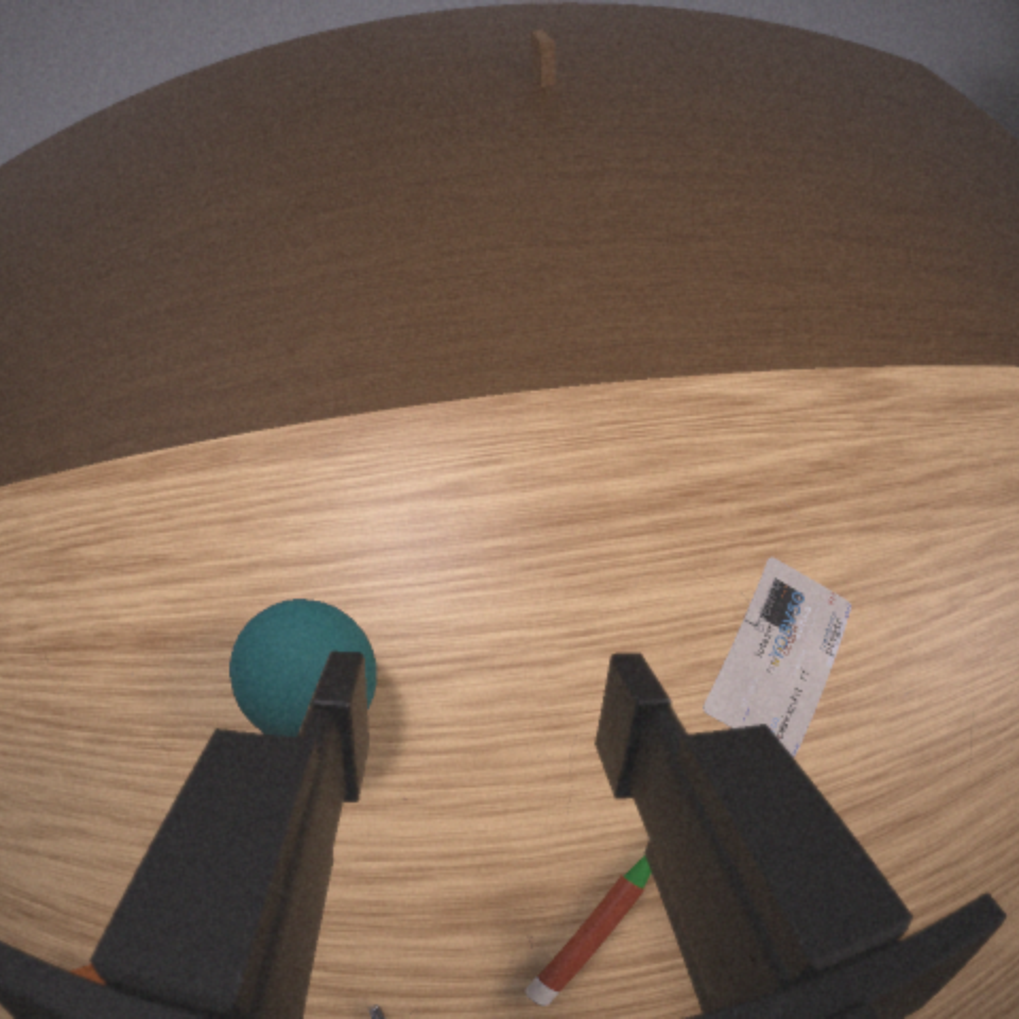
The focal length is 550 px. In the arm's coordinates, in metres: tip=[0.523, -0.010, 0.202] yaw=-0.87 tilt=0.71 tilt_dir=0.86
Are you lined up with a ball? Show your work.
Ball: at (291, 661)
Where the gripper would land if lowered straight down: (502, 731)
Offset right in the picture ~ -0.073 m
Offset up in the picture ~ 0.020 m
Picture right, in the arm's axes = (cos(yaw), sin(yaw)) = (cos(-0.87), sin(-0.87)) = (0.645, -0.764)
Picture up, in the arm's axes = (-sin(yaw), cos(yaw)) = (0.764, 0.645)
Move = offset right * picture right + offset up * picture up = -0.073 * (0.645, -0.764) + 0.020 * (0.764, 0.645) = (-0.032, 0.069) m
New position = tip + move = (0.523, -0.010) + (-0.032, 0.069) = (0.491, 0.059) m
Distance to move = sqrt((-0.032)**2 + 0.069**2) = 0.076 m
Lined up (within 0.02 m)? 0.076 >= 0.02, so no
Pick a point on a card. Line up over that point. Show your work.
Card: at (780, 657)
Where the gripper would land if lowered straight down: (502, 731)
Offset right in the picture ~ 0.133 m
Offset up in the picture ~ 0.024 m
Picture right, in the arm's axes = (cos(yaw), sin(yaw)) = (cos(-0.87), sin(-0.87)) = (0.645, -0.764)
Picture up, in the arm's axes = (-sin(yaw), cos(yaw)) = (0.764, 0.645)
Move = offset right * picture right + offset up * picture up = 0.133 * (0.645, -0.764) + 0.024 * (0.764, 0.645) = (0.104, -0.086) m
New position = tip + move = (0.523, -0.010) + (0.104, -0.086) = (0.627, -0.096) m
Distance to move = sqrt(0.104**2 + (-0.086)**2) = 0.135 m
Lined up before moving (within 0.02 m)? 0.135 >= 0.02, so no
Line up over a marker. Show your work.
Marker: at (591, 935)
Where the gripper would land if lowered straight down: (502, 731)
Offset right in the picture ~ 0.036 m
Offset up in the picture ~ -0.091 m
Picture right, in the arm's axes = (cos(yaw), sin(yaw)) = (cos(-0.87), sin(-0.87)) = (0.645, -0.764)
Picture up, in the arm's axes = (-sin(yaw), cos(yaw)) = (0.764, 0.645)
Move = offset right * picture right + offset up * picture up = 0.036 * (0.645, -0.764) + (-0.091) * (0.764, 0.645) = (-0.046, -0.086) m
New position = tip + move = (0.523, -0.010) + (-0.046, -0.086) = (0.477, -0.096) m
Distance to move = sqrt((-0.046)**2 + (-0.086)**2) = 0.098 m
Lined up before moving (within 0.02 m)? 0.098 >= 0.02, so no
